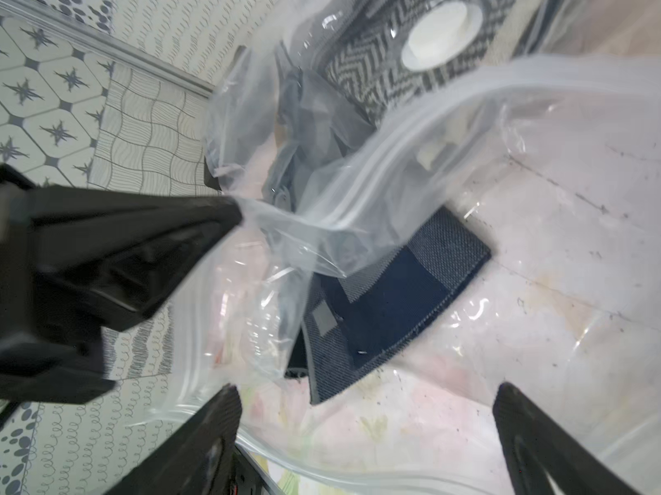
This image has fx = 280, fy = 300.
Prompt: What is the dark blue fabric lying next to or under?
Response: The dark blue fabric is partly under the clear plastic.

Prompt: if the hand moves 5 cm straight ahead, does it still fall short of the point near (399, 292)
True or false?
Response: true

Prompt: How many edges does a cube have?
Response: Twelve edges.

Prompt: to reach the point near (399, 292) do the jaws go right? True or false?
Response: true

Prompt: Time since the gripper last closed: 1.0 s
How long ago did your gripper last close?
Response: My gripper last closed 1.0 s ago.

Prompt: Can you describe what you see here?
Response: A black gripper is holding up the edge of a clear plastic bag or sheet, with dark blue fabric behind it and patterned surfaces around.

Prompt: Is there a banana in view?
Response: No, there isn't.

